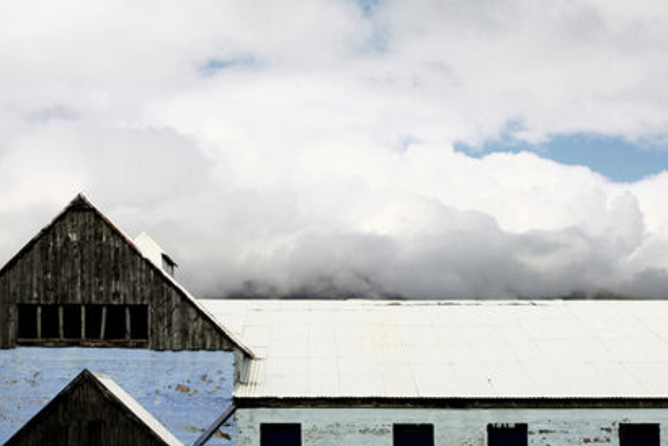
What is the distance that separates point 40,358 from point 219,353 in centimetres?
549

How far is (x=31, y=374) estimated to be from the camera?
30.8 m

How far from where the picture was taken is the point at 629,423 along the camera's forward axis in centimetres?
3051

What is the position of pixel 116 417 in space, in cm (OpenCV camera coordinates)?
(-618, 554, 2869)

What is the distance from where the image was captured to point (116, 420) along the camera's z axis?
28691 millimetres

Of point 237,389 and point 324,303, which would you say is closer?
point 237,389

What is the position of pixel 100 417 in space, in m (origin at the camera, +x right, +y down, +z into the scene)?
(-6.63, 5.53, 28.67)

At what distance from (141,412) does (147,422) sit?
57 cm

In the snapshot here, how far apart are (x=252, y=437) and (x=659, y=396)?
41.1ft

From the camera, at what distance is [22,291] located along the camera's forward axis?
3114cm

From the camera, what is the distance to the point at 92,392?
94.2ft

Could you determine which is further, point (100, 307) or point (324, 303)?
point (324, 303)

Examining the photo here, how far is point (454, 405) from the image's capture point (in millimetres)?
30434

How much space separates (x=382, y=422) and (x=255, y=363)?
5.13 metres

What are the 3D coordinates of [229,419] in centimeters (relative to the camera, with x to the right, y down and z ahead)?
(-318, 599, 3066)

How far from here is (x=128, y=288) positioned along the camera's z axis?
31142 millimetres

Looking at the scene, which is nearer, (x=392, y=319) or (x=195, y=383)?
(x=195, y=383)

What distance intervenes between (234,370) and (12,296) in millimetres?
7261

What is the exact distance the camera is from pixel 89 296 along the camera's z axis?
3106 cm

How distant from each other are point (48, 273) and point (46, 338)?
79.0 inches

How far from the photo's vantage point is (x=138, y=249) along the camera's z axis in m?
31.1
